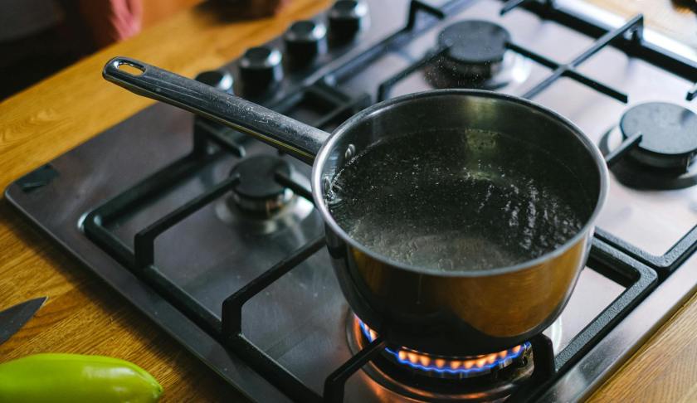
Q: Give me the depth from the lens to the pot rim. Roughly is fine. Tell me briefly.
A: About 681 mm from the camera.
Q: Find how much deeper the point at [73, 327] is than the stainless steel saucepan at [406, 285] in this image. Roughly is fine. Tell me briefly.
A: The point at [73, 327] is 143 mm farther back.
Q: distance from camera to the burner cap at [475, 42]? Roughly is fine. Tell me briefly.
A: The depth is 1011 mm.
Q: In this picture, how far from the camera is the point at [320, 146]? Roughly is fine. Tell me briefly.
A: Its depth is about 764 mm.
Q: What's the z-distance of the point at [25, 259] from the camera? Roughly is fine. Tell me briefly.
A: The point at [25, 259] sits about 894 mm away.
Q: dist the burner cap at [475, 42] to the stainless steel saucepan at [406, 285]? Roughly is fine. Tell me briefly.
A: approx 363 mm
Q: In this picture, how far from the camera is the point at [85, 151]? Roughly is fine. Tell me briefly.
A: Its depth is about 977 mm.
